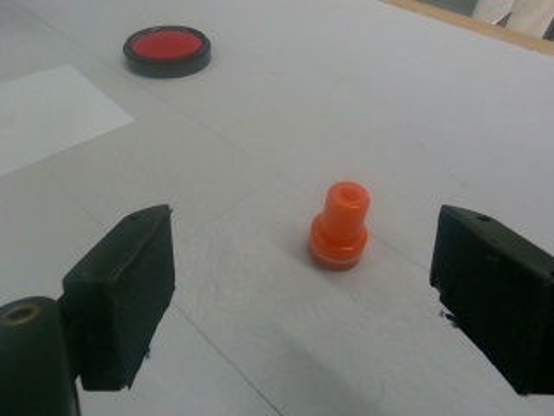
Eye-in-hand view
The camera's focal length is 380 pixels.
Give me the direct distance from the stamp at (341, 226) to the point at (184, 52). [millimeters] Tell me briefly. 209 millimetres or so.
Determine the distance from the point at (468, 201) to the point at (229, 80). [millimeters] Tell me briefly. Roughly 189 millimetres in a straight line.
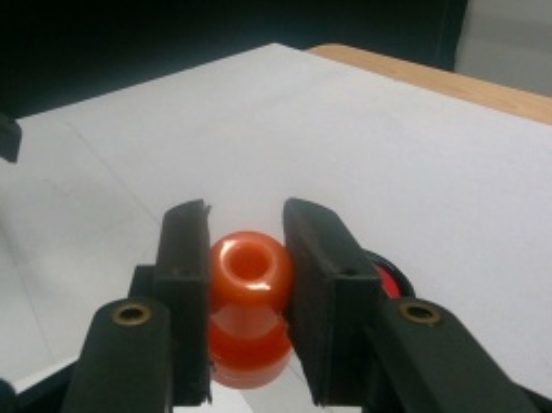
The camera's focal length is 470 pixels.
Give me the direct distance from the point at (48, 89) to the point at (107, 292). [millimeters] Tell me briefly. 497 millimetres or so.
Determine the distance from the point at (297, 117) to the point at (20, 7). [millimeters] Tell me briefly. Roughly 429 millimetres in a straight line.
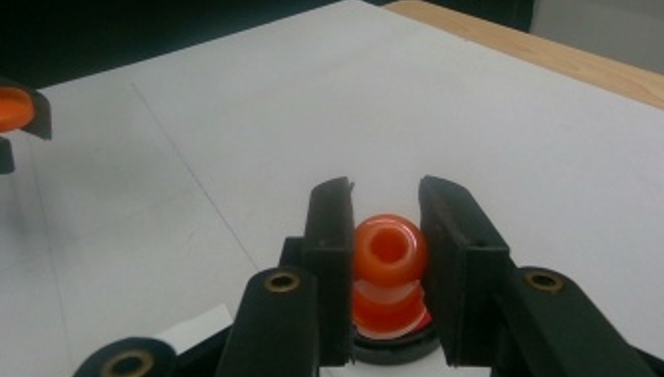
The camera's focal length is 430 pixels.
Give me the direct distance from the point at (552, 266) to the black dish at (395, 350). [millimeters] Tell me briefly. 94 millimetres or so.
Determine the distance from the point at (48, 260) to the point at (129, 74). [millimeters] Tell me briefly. Roughly 241 millimetres in a straight line.
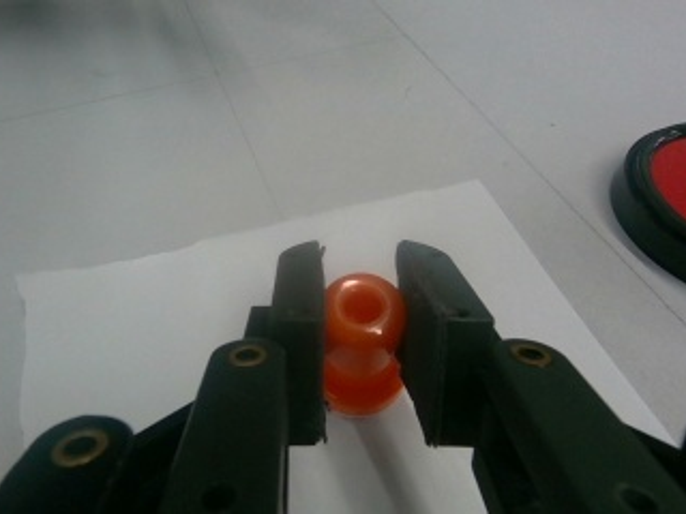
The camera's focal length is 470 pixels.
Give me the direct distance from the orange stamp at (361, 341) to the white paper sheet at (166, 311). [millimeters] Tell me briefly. 73 millimetres or so.
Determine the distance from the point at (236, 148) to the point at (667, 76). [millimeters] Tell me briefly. Roughly 186 millimetres in a straight line.
